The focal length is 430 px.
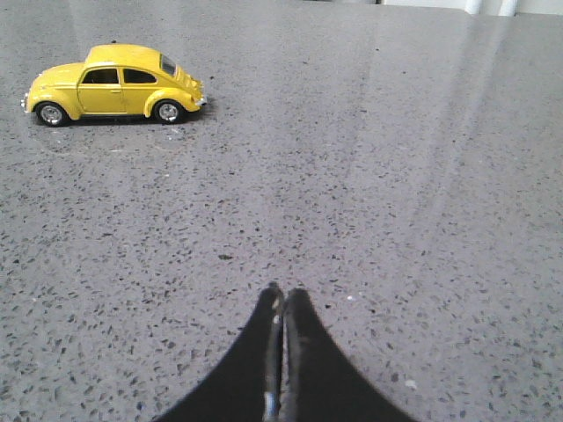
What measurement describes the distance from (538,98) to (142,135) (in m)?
0.32

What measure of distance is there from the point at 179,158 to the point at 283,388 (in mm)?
181

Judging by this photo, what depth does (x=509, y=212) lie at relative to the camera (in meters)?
0.23

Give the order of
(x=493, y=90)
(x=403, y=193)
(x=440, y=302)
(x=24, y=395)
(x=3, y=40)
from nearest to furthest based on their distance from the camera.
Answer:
(x=24, y=395) → (x=440, y=302) → (x=403, y=193) → (x=493, y=90) → (x=3, y=40)

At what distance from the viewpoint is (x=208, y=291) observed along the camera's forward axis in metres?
0.17

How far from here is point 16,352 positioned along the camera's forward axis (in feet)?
0.48

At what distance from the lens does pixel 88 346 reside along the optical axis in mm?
151

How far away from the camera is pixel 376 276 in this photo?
18.6 centimetres

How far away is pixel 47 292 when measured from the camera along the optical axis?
0.17 m

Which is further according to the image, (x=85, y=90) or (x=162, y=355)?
(x=85, y=90)

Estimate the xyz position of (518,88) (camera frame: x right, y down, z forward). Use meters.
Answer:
(0.203, -0.098, 0.377)

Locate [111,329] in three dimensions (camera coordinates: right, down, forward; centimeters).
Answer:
(-6.3, 4.6, 15.7)

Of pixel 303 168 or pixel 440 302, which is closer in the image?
pixel 440 302

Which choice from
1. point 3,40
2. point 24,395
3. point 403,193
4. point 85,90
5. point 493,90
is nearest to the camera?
point 24,395

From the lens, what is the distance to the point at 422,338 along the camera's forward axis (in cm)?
16.3

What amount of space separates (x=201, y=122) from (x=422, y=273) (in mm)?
177

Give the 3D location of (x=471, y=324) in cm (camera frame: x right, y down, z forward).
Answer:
(7.3, 4.8, 16.9)

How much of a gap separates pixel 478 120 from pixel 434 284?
184 mm

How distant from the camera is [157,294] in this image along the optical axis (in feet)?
0.56

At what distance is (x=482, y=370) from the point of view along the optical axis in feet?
0.50

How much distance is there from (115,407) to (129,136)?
0.18 m

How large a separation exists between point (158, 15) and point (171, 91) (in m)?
0.27

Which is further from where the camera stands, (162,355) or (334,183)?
(334,183)
